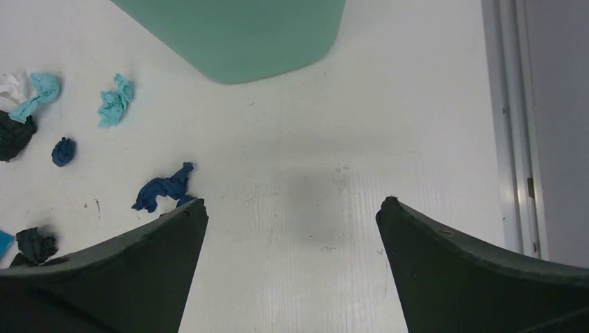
* **pixel (567, 288) depth:** 0.047 meters
* **depth to pixel (553, 26):** 0.352 meters
* **pixel (260, 304) depth estimate:** 0.351 meters
